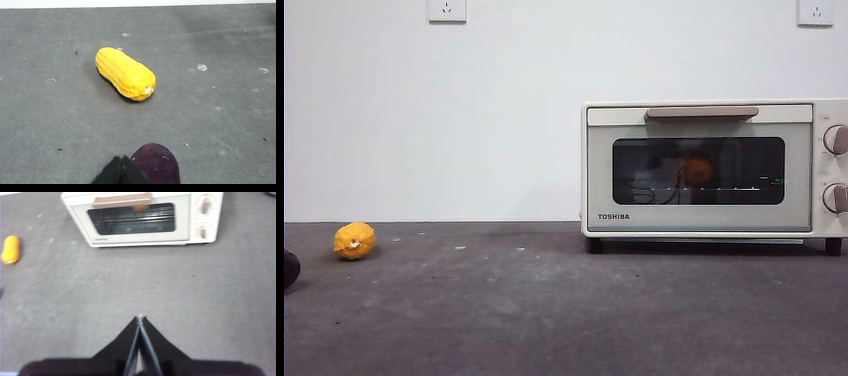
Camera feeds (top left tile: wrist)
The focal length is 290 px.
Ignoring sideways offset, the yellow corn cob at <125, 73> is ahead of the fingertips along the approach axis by 251 mm.
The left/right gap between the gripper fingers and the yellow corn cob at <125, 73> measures 5 mm right.
